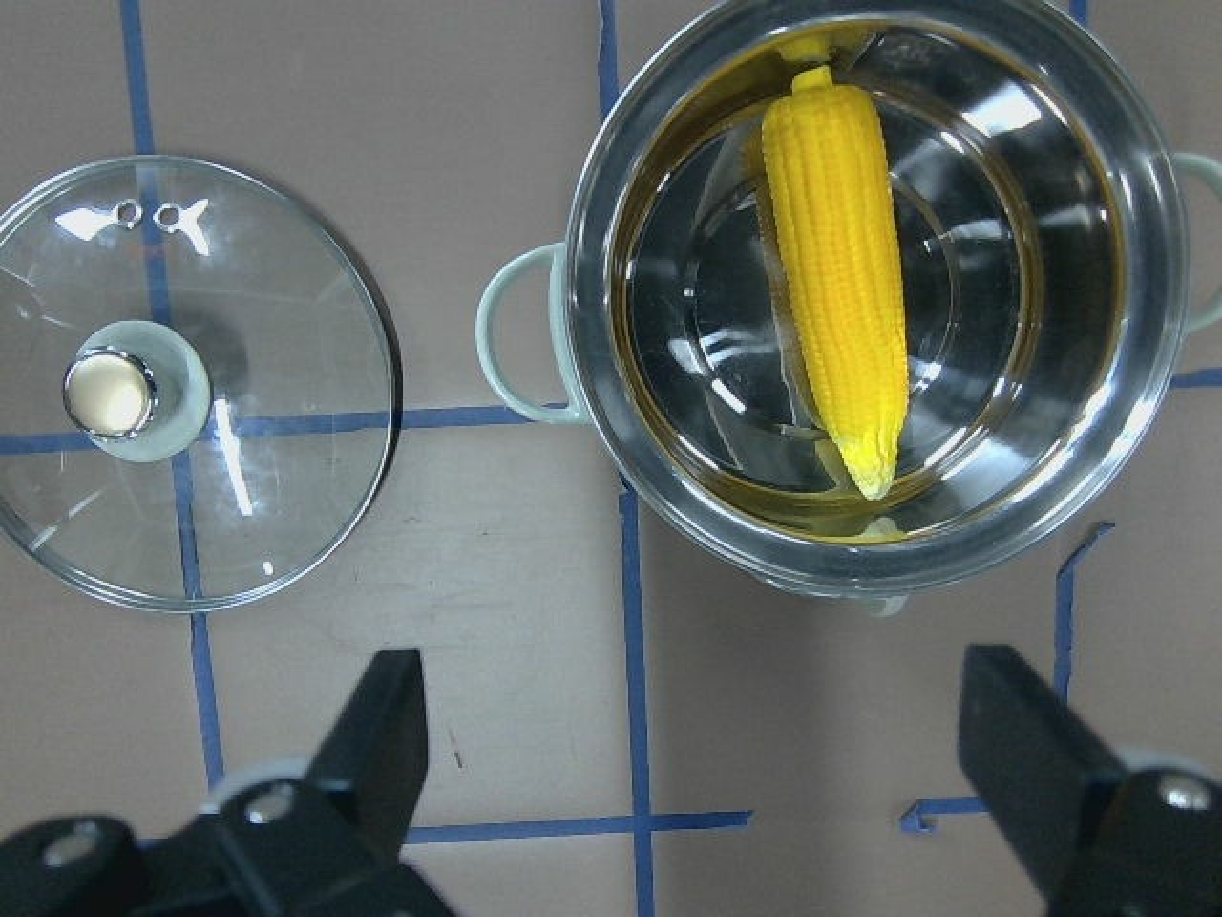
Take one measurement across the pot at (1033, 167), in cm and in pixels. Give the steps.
Physical size ≈ 23.7 cm
Opposite edges: (621, 96), (1129, 453)
Size in pixels = √((1129 - 621)² + (453 - 96)²) = 621 px
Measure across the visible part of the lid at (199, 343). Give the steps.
Physical size ≈ 23.6 cm
Opposite edges: (199, 161), (199, 610)
Size in pixels = 610 - 161 = 449 px
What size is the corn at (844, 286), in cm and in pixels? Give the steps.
Physical size ≈ 18.8 cm
Opposite edges: (811, 68), (877, 499)
Size in pixels = √((877 - 811)² + (499 - 68)²) = 436 px
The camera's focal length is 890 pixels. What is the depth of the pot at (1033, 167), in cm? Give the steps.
Depth = focal length · physical size / size in pixels = 890 · 23.7 / 621 = 34.0 cm
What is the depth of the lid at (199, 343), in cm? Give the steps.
Depth = focal length · physical size / size in pixels = 890 · 23.6 / 449 = 46.8 cm
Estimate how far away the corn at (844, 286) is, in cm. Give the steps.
Depth = focal length · physical size / size in pixels = 890 · 18.8 / 436 = 38.4 cm
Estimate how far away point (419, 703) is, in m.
0.142
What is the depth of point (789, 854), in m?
0.509
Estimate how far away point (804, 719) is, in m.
0.498
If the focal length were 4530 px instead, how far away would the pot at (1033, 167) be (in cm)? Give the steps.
Depth = focal length · physical size / size in pixels = 4530 · 23.7 / 621 = 172.9 cm
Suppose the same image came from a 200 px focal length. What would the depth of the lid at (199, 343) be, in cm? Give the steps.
Depth = focal length · physical size / size in pixels = 200 · 23.6 / 449 = 10.5 cm
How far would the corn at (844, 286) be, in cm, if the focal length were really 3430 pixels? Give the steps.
Depth = focal length · physical size / size in pixels = 3430 · 18.8 / 436 = 147.9 cm
